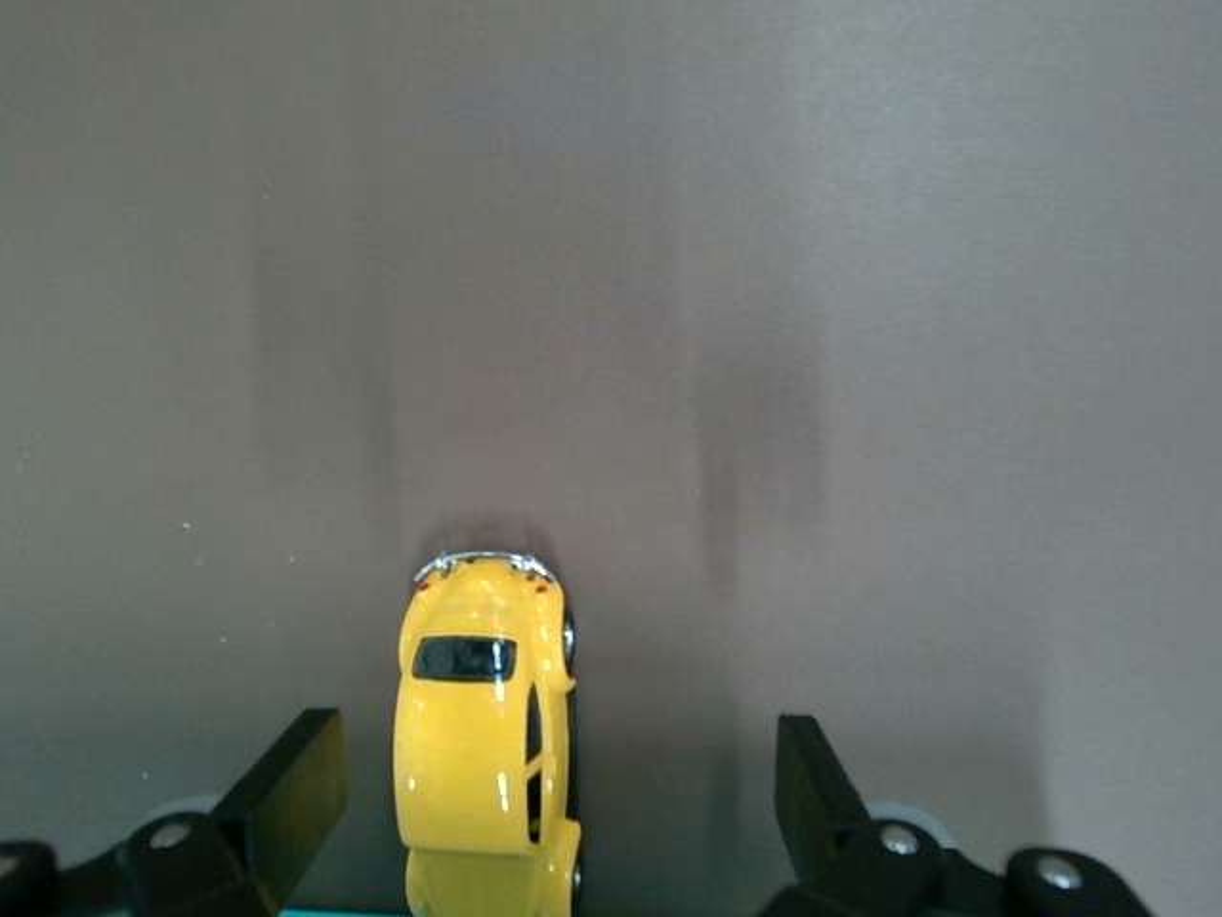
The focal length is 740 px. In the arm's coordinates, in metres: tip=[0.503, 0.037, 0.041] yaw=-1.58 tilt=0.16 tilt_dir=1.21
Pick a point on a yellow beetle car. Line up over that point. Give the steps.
Yellow beetle car: pixel (485, 782)
Where the gripper would land: (601, 660)
Offset right in the image ≈ -0.023 m
Offset up in the image ≈ -0.018 m
Image right, in the arm's axes = (cos(yaw), sin(yaw)) = (cos(-1.58), sin(-1.58)) = (-0.009, -1.000)
Image up, in the arm's axes = (-sin(yaw), cos(yaw)) = (1.000, -0.009)
Move = offset right · image right + offset up · image up = -0.023 · (-0.009, -1.000) + (-0.018) · (1.000, -0.009) = (-0.018, 0.023) m
Target = tip + move = (0.503, 0.037) + (-0.018, 0.023) = (0.485, 0.060) m
Length of the move = √((-0.018)² + 0.023²) = 0.029 m
Lined up before the move (within 0.02 m)? 0.029 ≥ 0.02, so no
